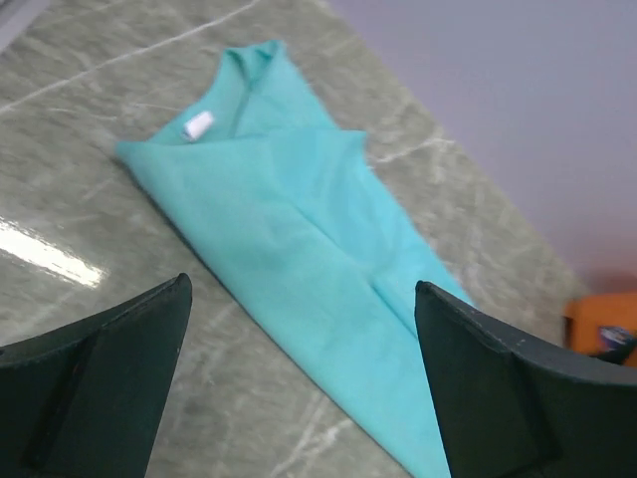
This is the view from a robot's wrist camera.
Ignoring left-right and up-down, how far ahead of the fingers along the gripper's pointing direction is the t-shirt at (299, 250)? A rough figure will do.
15 centimetres

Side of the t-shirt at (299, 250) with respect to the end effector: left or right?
left

